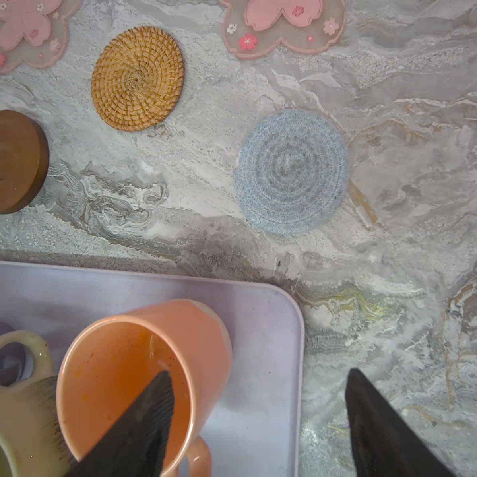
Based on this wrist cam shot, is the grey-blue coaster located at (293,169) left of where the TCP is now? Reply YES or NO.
NO.
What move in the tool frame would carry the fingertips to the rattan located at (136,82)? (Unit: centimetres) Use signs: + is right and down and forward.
[-12.7, -9.5, +25.6]
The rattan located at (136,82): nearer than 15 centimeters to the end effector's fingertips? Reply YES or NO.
NO.
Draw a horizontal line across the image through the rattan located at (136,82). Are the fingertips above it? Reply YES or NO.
NO.
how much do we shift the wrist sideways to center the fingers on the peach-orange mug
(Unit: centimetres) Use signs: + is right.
-5.0
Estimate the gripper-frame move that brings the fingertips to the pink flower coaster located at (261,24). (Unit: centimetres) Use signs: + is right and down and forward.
[+0.3, -14.3, +26.3]
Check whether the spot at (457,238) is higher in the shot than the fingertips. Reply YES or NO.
YES.
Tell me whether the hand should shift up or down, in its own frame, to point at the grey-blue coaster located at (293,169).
up
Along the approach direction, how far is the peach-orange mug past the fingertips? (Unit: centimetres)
5.4
